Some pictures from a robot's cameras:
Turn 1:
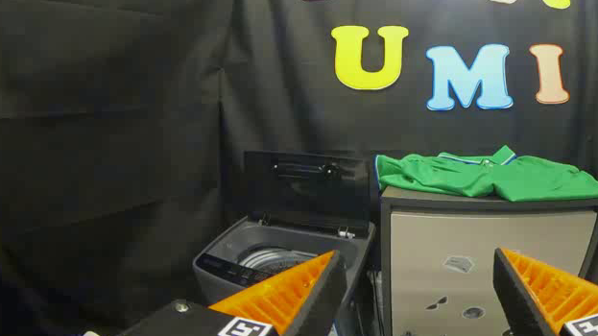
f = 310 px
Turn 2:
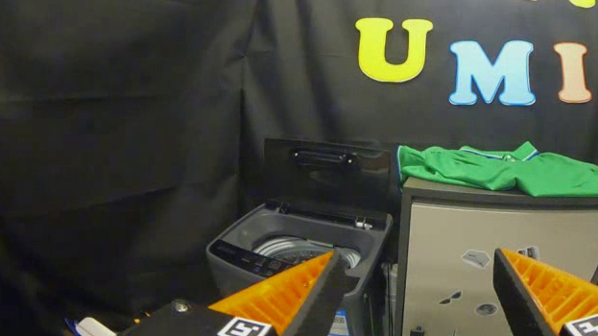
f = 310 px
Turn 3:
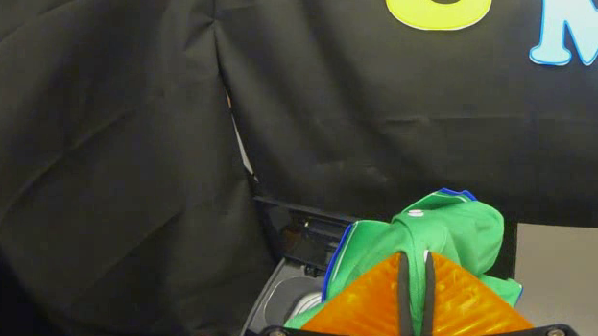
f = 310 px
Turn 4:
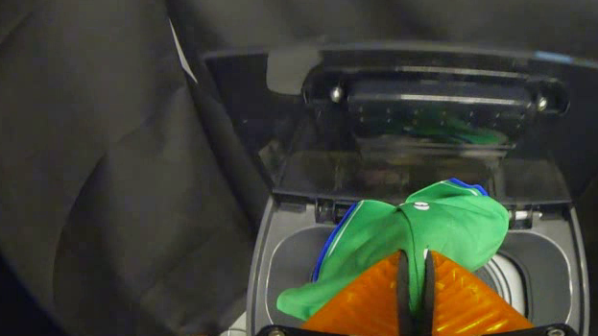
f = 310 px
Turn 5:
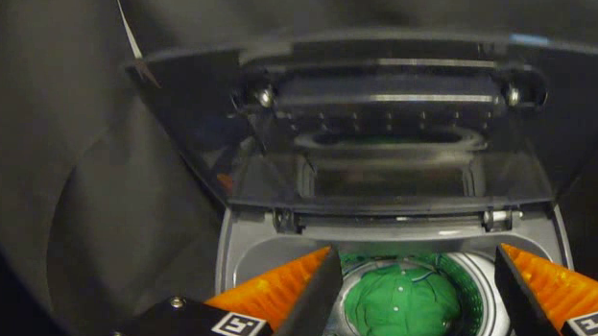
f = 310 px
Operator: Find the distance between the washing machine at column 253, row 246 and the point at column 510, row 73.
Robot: 31 centimetres
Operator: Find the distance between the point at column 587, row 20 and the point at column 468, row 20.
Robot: 33 centimetres
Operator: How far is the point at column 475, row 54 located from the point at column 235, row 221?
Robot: 33 centimetres
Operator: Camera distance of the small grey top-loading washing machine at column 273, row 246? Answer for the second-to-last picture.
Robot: 37 centimetres
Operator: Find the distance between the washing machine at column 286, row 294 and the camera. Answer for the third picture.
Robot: 67 centimetres
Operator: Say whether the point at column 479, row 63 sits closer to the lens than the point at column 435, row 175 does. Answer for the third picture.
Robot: yes
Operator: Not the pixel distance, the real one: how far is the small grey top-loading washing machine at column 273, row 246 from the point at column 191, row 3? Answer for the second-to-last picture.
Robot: 52 centimetres
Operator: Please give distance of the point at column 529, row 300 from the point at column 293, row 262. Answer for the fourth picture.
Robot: 29 centimetres
